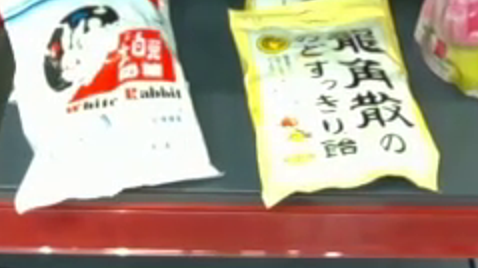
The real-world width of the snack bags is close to 121 mm.
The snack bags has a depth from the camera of 490 mm.
